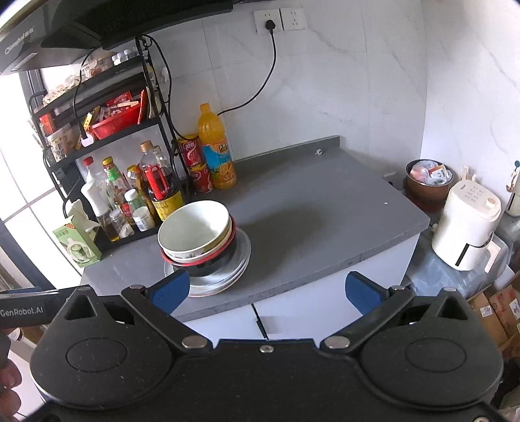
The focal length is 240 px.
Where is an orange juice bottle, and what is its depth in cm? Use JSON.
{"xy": [212, 134], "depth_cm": 69.2}
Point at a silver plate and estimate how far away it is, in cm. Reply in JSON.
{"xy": [210, 284], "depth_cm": 45.1}
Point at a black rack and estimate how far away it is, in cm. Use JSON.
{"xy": [130, 75], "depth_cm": 56.0}
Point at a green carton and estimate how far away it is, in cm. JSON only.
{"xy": [71, 235], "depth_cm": 53.2}
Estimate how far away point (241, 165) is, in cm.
86.4
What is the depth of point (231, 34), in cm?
59.5
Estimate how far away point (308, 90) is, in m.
0.782
